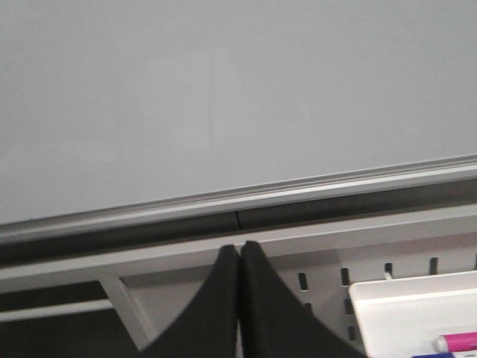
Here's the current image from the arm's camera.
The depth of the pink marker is twenty-nine centimetres.
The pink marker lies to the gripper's right.
